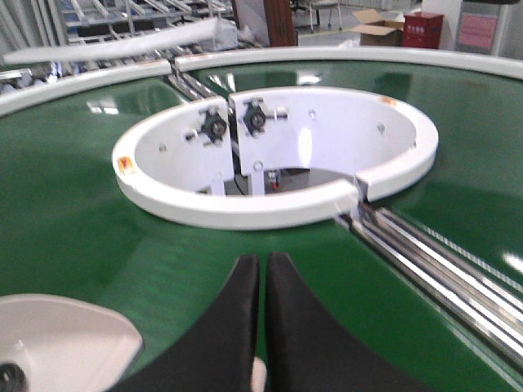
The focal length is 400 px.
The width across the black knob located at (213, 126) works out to 2.4 in.
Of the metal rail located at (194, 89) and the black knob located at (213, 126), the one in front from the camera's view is the black knob.
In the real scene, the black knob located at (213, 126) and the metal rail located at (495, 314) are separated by 29.3 in, point to point.
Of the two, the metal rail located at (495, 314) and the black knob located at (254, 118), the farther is the black knob.
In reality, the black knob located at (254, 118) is 2.3 in wide.
